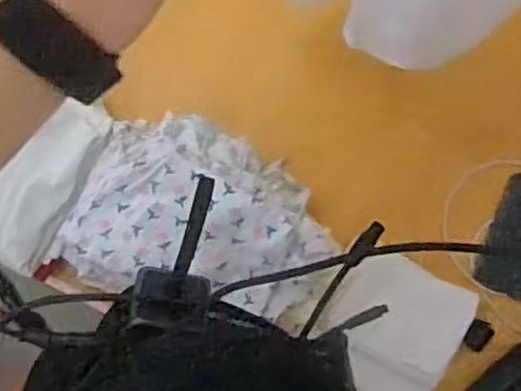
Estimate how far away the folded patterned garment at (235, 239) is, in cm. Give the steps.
Edges: (93, 166), (326, 283)
Physical size ≈ 29.9 cm
Size in the image = sqrt((326 - 93)^2 + (283 - 166)^2) = 261 px
Focal length ≈ 710 px
Depth = focal length * physical size / size in the image = 710 * 29.9 / 261 = 81.3 cm
